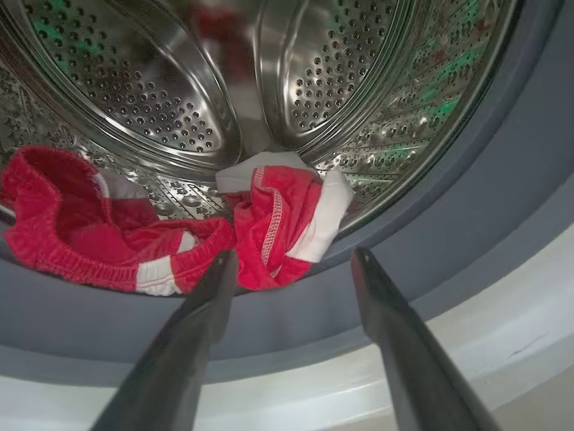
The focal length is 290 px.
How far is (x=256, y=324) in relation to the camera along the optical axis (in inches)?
7.65

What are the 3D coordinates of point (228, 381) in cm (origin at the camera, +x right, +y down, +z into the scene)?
(-3.5, 9.9, 17.4)

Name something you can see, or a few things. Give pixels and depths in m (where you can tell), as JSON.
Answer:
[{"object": "perforated steel drum", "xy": [162, 95]}, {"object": "clothes", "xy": [107, 246], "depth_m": 0.206}, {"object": "grey-blue door seal", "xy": [448, 239], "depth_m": 0.143}]

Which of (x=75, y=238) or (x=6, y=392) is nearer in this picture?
(x=6, y=392)

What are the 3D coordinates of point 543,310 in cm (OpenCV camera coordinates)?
(13.5, 5.0, 14.6)

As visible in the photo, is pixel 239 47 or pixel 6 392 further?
pixel 239 47

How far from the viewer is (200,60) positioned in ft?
1.03

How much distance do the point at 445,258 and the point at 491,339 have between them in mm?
66

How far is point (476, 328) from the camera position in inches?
6.03

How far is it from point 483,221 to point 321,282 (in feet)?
0.35

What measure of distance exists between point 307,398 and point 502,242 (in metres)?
0.16

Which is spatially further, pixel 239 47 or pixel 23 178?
pixel 239 47

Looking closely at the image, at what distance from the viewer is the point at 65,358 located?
0.15 meters

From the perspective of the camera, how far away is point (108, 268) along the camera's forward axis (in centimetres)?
18.8

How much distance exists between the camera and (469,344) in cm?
16.4

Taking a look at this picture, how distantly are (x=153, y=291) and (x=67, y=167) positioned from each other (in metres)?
0.12

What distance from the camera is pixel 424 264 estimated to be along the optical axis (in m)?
0.15

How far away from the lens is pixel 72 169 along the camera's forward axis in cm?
22.5
